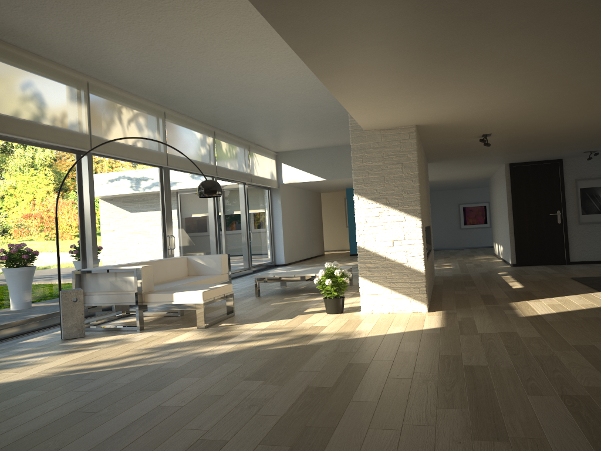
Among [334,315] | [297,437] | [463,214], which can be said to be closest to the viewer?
[297,437]

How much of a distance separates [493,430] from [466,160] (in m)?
7.14

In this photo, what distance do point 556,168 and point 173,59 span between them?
7.21 metres

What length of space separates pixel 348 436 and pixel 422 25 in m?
2.06

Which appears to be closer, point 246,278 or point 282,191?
point 246,278

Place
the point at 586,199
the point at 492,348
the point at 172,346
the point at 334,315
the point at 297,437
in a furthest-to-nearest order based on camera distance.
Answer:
the point at 586,199
the point at 334,315
the point at 172,346
the point at 492,348
the point at 297,437

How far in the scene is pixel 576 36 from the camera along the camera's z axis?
9.92 feet

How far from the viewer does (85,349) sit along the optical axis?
15.0ft

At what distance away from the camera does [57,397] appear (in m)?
3.17

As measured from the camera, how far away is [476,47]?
10.2 ft

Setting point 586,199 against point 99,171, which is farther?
point 586,199

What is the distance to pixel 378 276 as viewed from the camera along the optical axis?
5.52 meters

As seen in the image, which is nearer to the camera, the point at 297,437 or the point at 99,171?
the point at 297,437

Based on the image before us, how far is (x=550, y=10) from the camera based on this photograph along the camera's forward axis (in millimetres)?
2611

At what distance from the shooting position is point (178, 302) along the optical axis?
5297 mm

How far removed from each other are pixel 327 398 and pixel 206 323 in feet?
8.89

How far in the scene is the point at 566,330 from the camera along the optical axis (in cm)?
417

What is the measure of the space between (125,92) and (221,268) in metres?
2.82

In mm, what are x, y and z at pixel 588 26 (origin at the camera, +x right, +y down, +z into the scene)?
(1593, -1060, 2874)

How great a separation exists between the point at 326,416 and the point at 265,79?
18.1ft

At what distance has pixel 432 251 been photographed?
8.38m

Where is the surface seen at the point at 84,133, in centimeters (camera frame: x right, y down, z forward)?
(-269, -106, 649)

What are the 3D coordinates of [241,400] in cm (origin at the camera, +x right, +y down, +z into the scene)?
(-33, 101, 290)
